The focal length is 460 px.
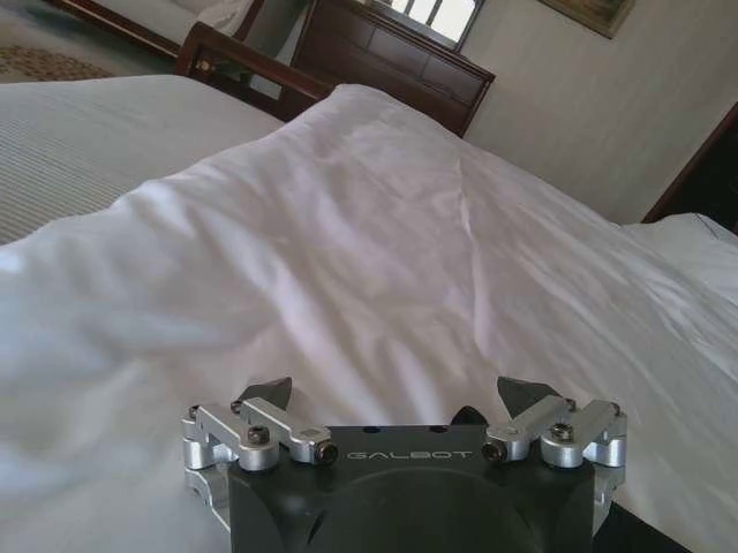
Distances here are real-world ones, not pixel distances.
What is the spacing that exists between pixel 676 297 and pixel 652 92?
294.2 cm

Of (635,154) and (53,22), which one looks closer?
(53,22)

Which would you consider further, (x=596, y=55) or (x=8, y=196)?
(x=596, y=55)

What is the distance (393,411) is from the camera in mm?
231

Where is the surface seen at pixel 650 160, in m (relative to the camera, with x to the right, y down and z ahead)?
(1.982, -0.870, 3.199)

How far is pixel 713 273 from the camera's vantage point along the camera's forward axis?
1.144 m

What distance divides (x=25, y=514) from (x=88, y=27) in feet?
12.307

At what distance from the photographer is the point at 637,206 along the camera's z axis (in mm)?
3345

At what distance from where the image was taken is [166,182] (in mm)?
355

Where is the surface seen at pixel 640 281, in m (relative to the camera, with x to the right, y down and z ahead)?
(0.469, -0.003, 0.788)

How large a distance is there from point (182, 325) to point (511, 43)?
335.1 centimetres

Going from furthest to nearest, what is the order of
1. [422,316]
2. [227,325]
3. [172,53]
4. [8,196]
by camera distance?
[172,53], [8,196], [422,316], [227,325]

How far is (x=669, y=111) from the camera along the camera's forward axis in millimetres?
3052

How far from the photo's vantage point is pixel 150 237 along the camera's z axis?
27.3 cm

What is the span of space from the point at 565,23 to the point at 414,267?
3.240 metres

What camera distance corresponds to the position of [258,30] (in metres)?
2.536

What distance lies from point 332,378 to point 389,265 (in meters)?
0.175

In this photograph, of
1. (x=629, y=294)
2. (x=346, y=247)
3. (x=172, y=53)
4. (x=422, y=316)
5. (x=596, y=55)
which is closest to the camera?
(x=422, y=316)

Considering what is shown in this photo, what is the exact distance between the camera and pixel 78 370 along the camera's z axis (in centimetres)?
18.4

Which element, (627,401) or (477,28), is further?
(477,28)

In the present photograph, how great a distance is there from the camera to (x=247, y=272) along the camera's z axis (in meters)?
0.282

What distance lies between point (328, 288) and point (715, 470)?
0.358 metres

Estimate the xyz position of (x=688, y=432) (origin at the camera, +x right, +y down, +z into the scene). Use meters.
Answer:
(0.290, 0.136, 0.412)
